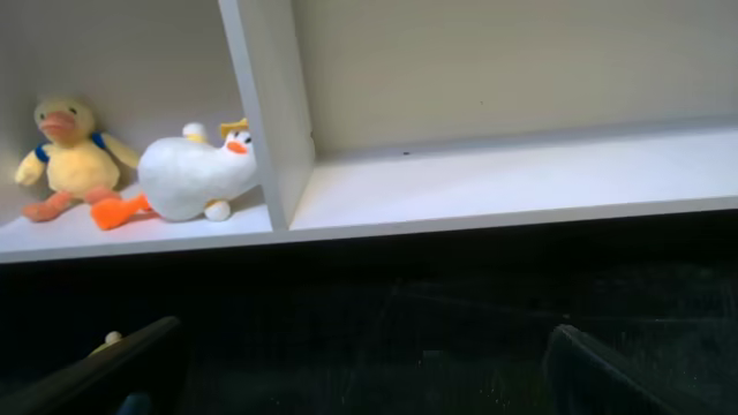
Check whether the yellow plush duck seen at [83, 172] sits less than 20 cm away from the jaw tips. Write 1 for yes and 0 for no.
0
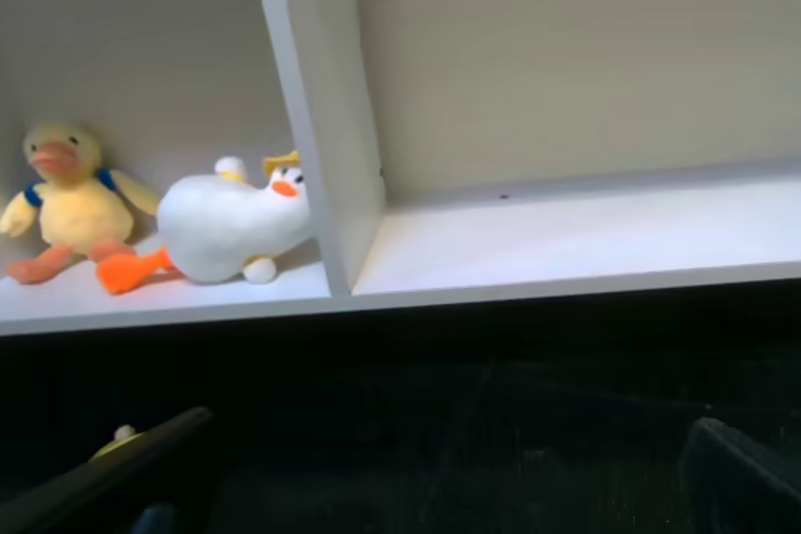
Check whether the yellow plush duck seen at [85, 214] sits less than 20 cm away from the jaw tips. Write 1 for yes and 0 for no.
0
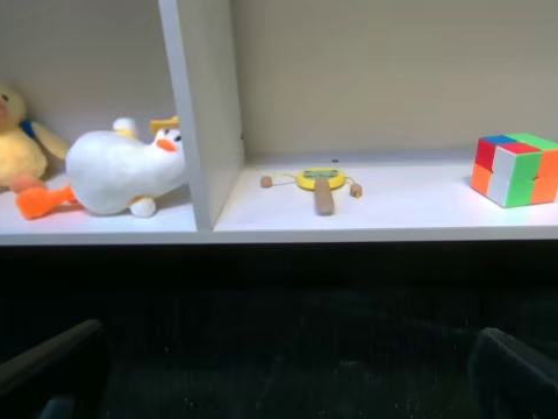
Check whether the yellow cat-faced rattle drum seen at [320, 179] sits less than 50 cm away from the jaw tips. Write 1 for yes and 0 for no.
1
